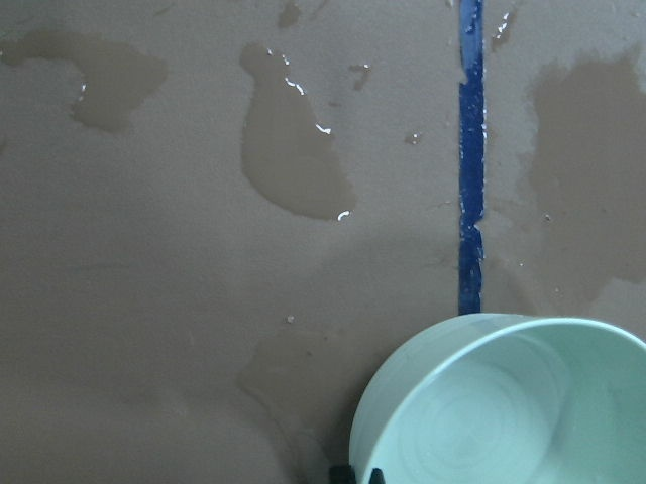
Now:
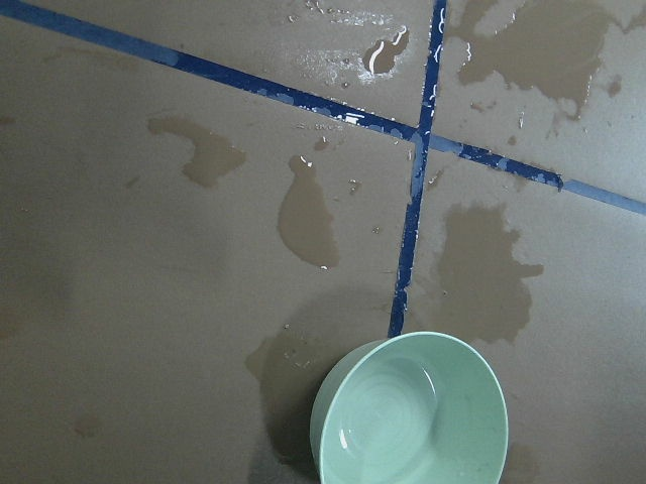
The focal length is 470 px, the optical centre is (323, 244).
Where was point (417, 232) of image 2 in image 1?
[484, 128]
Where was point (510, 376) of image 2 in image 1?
out of view
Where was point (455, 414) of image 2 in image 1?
[591, 412]
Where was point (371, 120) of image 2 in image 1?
out of view
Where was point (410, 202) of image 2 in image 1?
[464, 79]
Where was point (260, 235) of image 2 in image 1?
[218, 188]
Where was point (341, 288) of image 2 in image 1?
[368, 245]
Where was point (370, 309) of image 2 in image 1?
[423, 267]
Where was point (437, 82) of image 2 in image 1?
out of view
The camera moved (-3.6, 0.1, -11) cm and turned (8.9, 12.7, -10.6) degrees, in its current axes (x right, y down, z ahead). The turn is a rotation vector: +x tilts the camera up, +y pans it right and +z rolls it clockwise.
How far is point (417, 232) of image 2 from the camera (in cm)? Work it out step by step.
Same point in image 1: (484, 128)
Lens distortion: small
With the camera's turn undone = (484, 128) rotated by (-8.9, -12.7, 10.6) degrees = (383, 227)
Parallax in x = 383 − 417 = -34 px
Pixels from centre = 383 − 323 = 60 px
Depth = (focal length × move right − pixels from centre × move ahead) / parallax = (470 × (-3.6) − 60 × (-11)) / (-34) = (-1692 − (-660)) / (-34) = -1032 / (-34) = 30.4 cm
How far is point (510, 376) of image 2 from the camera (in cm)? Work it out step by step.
Same point in image 1: out of view, so can't triangulate
Estimated depth ≈ 33.1 cm
